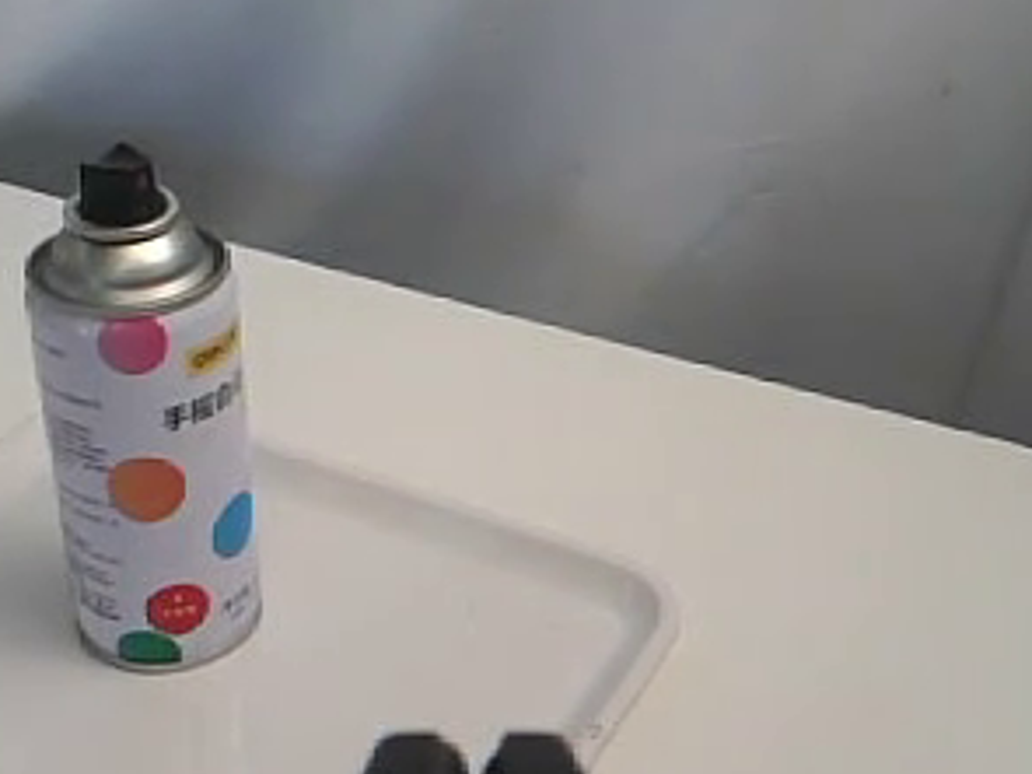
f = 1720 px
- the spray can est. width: 6 cm
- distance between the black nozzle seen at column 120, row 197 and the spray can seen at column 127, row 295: 3 cm
